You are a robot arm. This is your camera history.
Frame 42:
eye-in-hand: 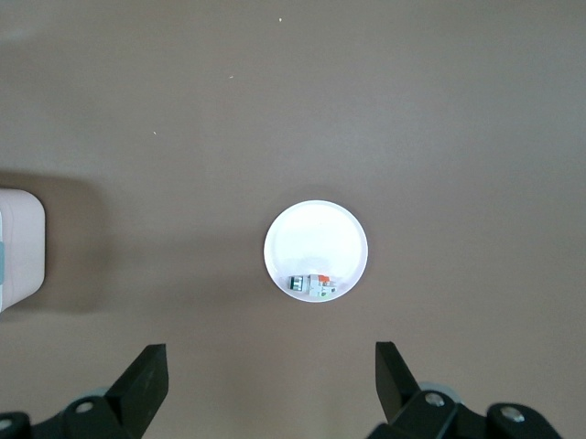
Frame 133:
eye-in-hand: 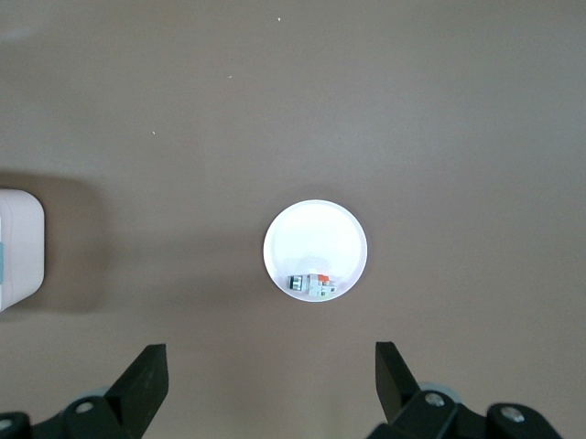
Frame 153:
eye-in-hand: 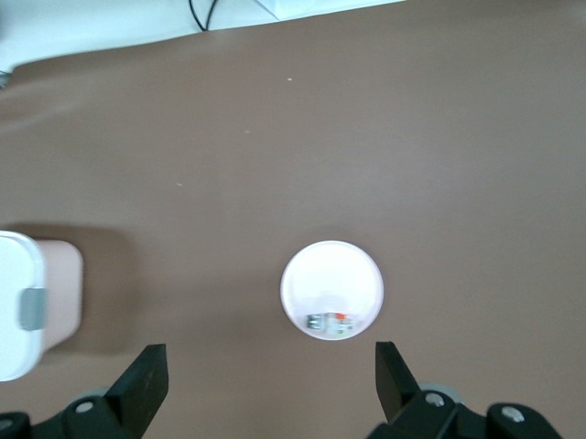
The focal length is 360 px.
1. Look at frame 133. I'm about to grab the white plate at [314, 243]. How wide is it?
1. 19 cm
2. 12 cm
1
